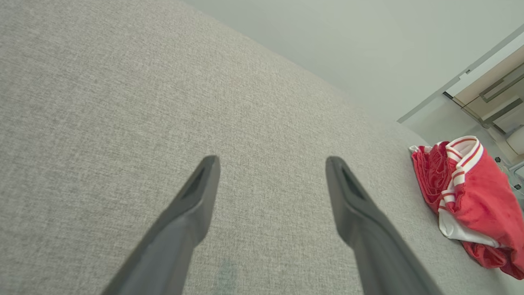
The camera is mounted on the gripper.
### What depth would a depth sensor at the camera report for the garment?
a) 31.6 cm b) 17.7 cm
a

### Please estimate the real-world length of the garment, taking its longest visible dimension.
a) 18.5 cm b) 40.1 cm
a

